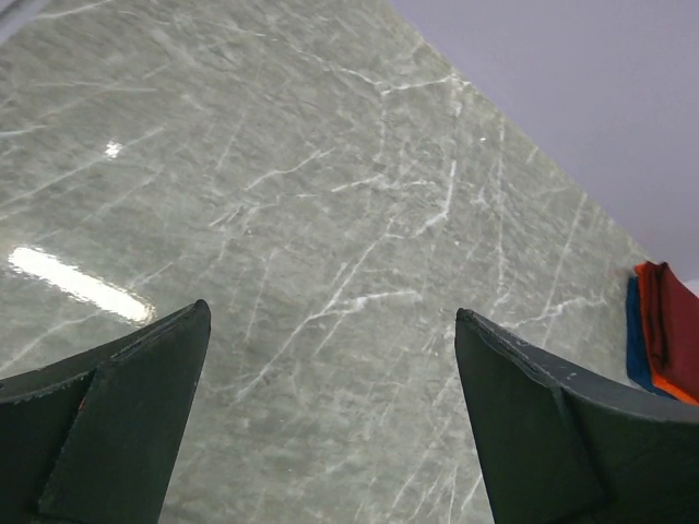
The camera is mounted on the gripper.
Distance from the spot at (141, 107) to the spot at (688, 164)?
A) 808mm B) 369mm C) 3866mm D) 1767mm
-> A
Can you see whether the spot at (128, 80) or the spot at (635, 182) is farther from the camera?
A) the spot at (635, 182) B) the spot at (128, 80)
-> A
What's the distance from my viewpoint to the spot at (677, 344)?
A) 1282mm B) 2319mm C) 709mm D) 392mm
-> C
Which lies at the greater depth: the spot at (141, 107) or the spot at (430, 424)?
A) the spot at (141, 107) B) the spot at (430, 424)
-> B
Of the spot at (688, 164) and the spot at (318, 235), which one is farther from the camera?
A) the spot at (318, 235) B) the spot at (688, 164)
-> B
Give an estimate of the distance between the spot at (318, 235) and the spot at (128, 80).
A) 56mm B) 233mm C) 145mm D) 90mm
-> B
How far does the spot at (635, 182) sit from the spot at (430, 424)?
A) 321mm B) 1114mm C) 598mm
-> C
